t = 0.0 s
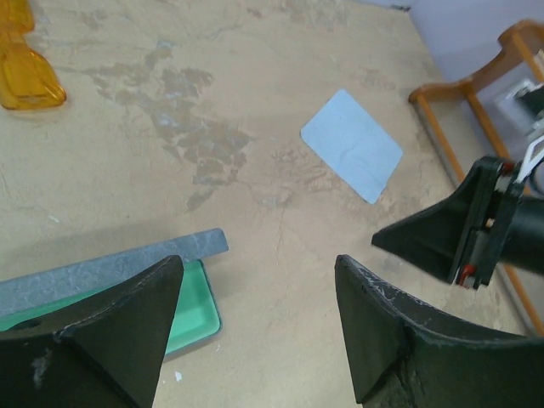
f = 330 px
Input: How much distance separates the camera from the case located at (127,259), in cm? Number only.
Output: 19.4
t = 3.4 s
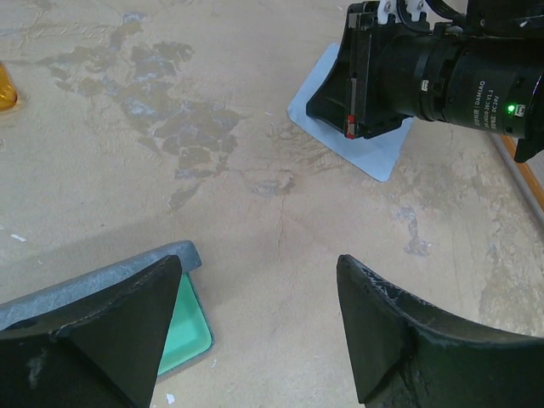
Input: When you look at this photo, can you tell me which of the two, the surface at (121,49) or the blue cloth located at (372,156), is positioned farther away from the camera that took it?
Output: blue cloth located at (372,156)
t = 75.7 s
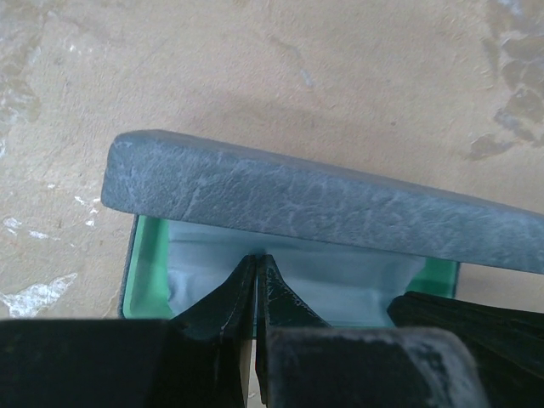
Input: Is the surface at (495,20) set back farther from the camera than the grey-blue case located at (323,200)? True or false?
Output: True.
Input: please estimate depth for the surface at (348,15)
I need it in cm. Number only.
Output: 17.1
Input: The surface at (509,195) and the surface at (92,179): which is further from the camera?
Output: surface at (509,195)
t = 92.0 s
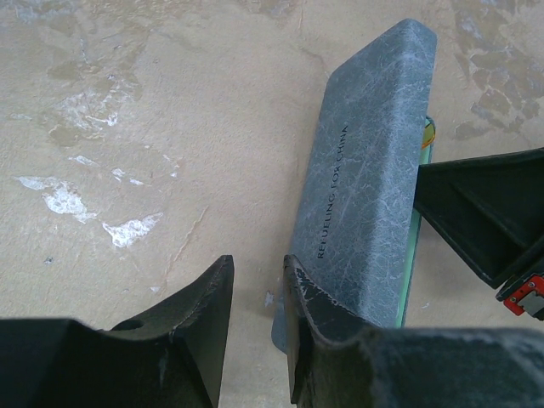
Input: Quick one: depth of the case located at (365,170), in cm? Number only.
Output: 14.0
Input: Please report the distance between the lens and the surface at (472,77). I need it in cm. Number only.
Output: 25.8
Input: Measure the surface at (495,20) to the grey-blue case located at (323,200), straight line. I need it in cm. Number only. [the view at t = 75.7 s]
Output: 19.6
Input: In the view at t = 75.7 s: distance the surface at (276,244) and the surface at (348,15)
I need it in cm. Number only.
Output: 12.4
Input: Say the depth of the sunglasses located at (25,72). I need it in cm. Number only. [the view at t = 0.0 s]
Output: 27.8
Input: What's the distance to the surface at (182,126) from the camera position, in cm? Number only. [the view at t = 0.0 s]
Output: 34.1
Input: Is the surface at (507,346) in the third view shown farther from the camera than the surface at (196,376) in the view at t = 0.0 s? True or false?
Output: False.
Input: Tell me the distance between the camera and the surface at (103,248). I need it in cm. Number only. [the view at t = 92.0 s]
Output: 17.6
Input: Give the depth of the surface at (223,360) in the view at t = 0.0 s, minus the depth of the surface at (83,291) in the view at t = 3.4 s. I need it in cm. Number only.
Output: 11.4
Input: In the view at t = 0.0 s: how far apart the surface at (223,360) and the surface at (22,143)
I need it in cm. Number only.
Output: 24.4
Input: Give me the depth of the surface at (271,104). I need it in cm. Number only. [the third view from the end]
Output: 34.3
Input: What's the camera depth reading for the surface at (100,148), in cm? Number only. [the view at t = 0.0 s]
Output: 29.4
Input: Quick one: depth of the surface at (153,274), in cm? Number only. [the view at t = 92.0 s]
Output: 18.1
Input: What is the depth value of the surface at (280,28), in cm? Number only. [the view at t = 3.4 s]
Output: 38.0
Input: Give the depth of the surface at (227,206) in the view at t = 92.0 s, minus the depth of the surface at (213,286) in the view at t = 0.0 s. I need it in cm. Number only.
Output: -10.1
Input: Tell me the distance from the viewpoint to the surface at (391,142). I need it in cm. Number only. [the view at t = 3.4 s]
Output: 38.4
